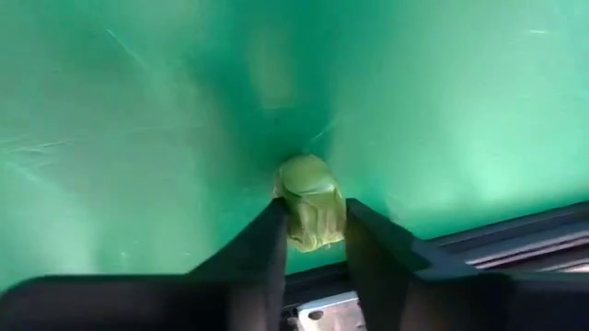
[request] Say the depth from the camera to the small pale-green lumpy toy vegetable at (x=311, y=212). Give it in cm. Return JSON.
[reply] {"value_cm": 10}
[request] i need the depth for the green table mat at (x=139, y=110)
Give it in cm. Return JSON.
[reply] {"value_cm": 9}
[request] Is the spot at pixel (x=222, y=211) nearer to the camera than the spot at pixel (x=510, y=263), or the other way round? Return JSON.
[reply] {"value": "spot at pixel (x=222, y=211)"}
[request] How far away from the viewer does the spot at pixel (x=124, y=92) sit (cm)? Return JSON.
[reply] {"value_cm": 9}
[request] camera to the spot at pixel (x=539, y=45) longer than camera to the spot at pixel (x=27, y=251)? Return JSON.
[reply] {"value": false}
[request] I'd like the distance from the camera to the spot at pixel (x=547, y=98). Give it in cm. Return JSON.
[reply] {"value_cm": 12}
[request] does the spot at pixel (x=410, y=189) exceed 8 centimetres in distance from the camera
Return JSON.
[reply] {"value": true}
